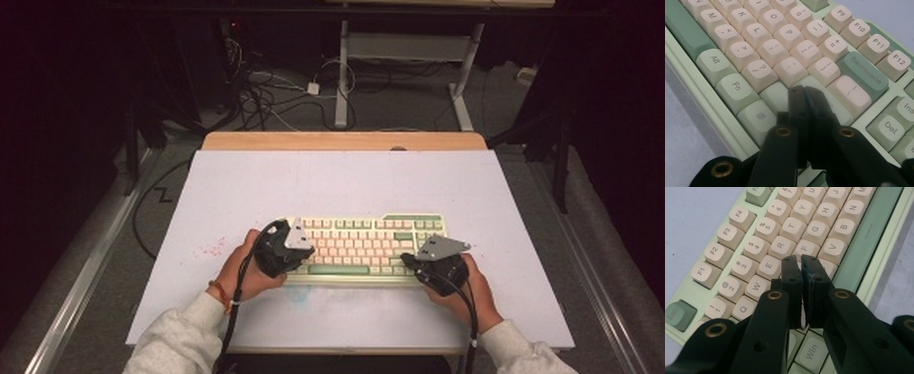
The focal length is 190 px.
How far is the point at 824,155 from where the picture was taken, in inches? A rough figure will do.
3
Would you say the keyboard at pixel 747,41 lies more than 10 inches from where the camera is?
no
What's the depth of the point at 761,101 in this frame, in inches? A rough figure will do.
4
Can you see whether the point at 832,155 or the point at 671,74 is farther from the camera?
point at 671,74
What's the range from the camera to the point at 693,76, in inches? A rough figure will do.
5
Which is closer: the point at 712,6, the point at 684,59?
point at 684,59
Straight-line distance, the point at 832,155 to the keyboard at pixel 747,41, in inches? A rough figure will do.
4
